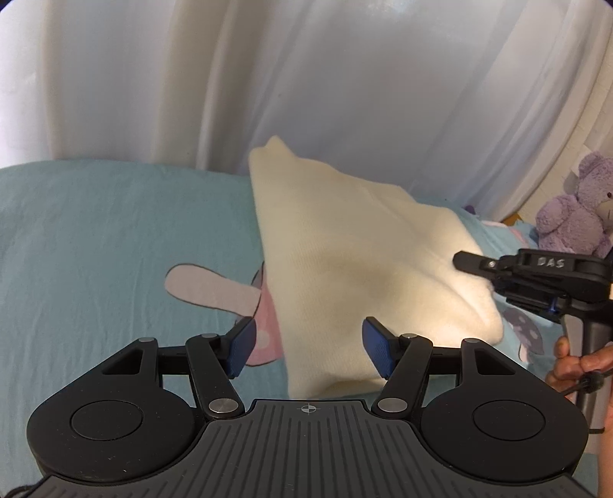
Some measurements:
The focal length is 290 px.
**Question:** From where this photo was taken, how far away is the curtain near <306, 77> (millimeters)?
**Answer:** 349 millimeters.

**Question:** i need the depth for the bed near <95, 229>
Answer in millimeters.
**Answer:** That's 230 millimeters.

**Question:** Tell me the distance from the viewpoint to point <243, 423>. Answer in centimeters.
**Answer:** Somewhere near 5 centimeters.

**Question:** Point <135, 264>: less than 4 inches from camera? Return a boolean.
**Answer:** false

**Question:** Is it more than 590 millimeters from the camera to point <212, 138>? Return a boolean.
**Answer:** false

